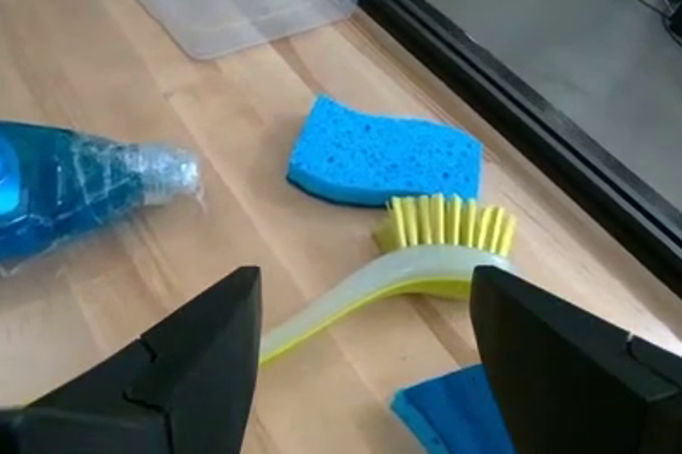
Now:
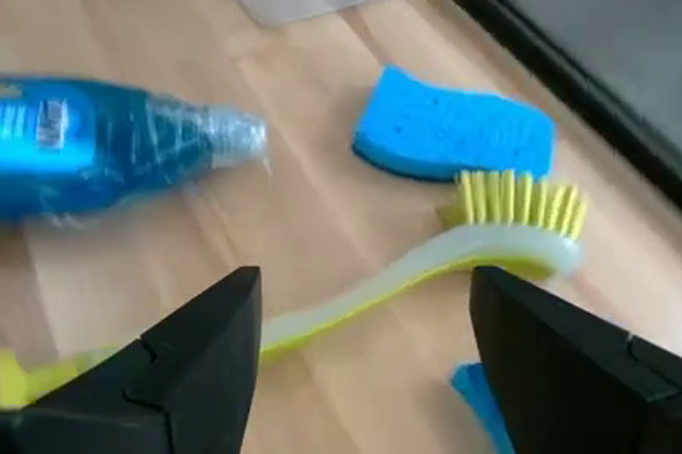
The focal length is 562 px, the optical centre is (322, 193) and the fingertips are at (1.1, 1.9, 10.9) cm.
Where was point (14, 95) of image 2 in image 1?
out of view
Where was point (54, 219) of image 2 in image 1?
out of view
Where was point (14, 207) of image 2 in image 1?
out of view
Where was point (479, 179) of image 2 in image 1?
[410, 204]
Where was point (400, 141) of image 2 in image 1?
[333, 170]
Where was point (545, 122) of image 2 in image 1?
[473, 145]
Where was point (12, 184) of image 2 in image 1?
out of view
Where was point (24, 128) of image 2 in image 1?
out of view
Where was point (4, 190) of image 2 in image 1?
out of view
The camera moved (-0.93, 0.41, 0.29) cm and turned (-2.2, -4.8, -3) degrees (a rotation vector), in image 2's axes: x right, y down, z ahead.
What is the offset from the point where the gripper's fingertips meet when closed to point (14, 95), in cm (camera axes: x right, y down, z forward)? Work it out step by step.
Match in image 1: out of view, so can't triangulate
Estimated depth ~ 24.4 cm
Right of the camera = (x - centre x) * depth / focal length = (14 - 322) * 24.4 / 562 = -13.4 cm
Down from the camera = (y - centre y) * depth / focal length = (95 - 193) * 24.4 / 562 = -4.3 cm
From the fingertips = (right, down, depth) - fingertips = (-13.4, -4.3, 24.4) - (1.1, 1.9, 10.9) = (-14.5, -6.2, 13.5) cm
Between the fingers? no
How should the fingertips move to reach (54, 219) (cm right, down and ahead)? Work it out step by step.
Match in image 1: out of view, so can't triangulate
Estimated depth ~ 24.0 cm
Right of the camera ~ -11.6 cm
Down from the camera ~ 1.1 cm
From the fingertips = (right, down, depth) - fingertips = (-11.6, 1.1, 24.0) - (1.1, 1.9, 10.9) = (-12.7, -0.8, 13.1) cm
Between the fingers? no
